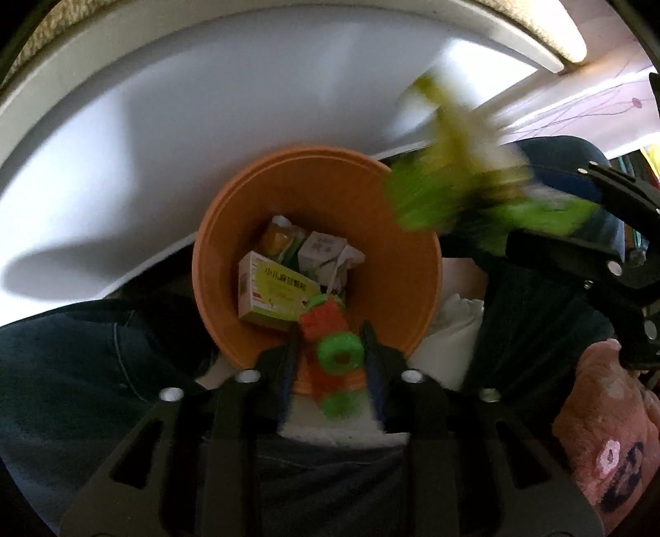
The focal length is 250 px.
The spot at (152, 210) is at a depth of 20.0 cm.
The distance between the lens and the spot at (364, 163) is 24.3 cm.
In camera coordinates, the spot at (474, 330) has a depth of 25.7 cm.
Looking at the spot at (155, 200) and the spot at (466, 286), what sits nearer the lens is the spot at (155, 200).
The estimated depth of the spot at (506, 98) from the camera is 28.4 cm.
From the lens, the spot at (216, 205) is about 19.5 cm away.
